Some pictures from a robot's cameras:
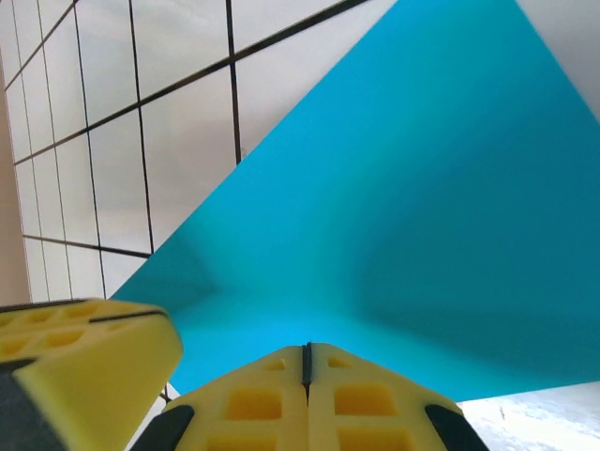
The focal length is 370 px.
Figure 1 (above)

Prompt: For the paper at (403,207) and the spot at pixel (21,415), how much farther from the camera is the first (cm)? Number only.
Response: 3.3

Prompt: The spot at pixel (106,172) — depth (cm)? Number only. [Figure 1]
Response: 28.9

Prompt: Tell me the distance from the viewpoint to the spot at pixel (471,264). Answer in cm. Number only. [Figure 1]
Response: 10.4

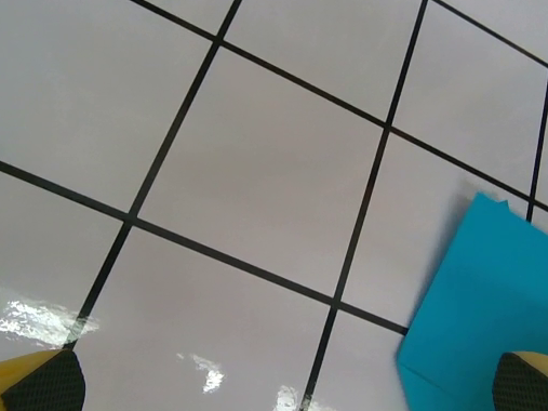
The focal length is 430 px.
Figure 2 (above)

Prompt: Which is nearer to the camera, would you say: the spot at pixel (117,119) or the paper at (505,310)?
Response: spot at pixel (117,119)

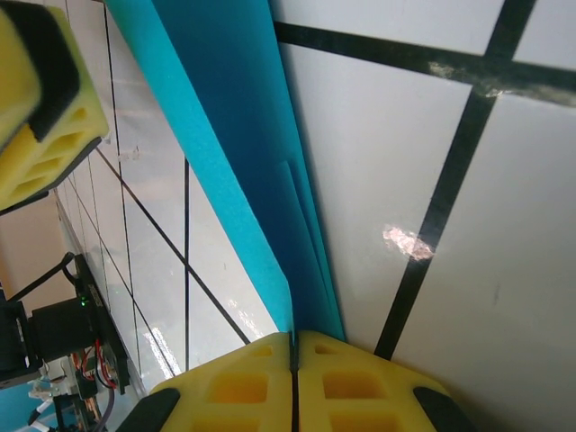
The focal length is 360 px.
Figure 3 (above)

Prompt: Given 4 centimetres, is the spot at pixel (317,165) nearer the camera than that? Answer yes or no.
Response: No

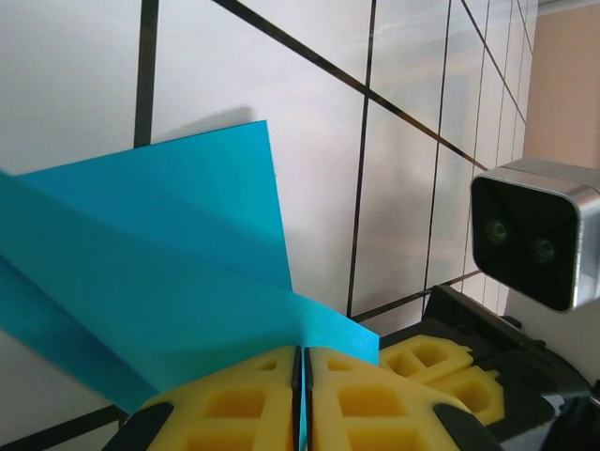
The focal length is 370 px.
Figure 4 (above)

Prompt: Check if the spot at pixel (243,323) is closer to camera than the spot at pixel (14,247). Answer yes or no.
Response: No

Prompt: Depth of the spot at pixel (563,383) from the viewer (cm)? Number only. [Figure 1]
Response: 9.4

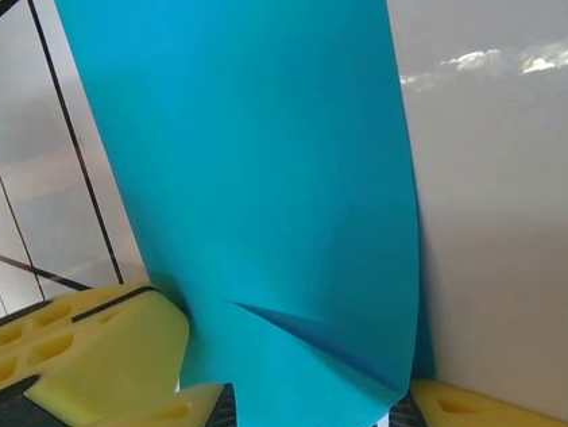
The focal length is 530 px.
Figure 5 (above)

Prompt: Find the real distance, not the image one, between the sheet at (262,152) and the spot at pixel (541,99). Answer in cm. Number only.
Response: 5.1

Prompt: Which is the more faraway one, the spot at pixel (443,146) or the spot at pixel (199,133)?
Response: spot at pixel (199,133)

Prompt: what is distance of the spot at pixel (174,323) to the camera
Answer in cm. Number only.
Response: 14.0

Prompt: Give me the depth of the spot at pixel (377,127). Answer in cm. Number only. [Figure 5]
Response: 7.8

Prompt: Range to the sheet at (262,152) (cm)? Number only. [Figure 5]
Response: 9.9

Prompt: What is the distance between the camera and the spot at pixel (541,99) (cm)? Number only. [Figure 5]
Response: 6.0

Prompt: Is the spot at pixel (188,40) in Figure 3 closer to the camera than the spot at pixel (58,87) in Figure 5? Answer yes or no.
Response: Yes

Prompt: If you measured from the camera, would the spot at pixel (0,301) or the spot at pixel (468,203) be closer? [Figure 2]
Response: spot at pixel (0,301)

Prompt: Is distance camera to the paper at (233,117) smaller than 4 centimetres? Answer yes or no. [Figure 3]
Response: No

